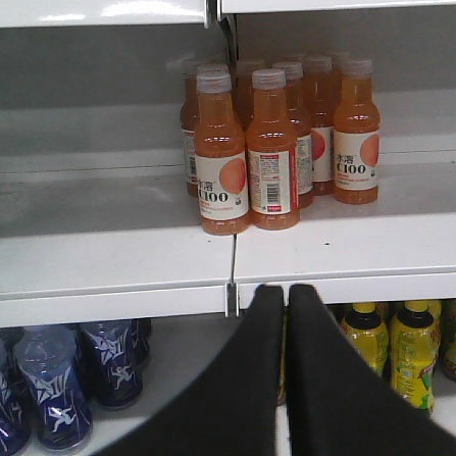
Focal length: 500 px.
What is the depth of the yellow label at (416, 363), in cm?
65.5
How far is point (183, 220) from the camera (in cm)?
68.6
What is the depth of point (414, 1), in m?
0.433
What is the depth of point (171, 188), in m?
0.795
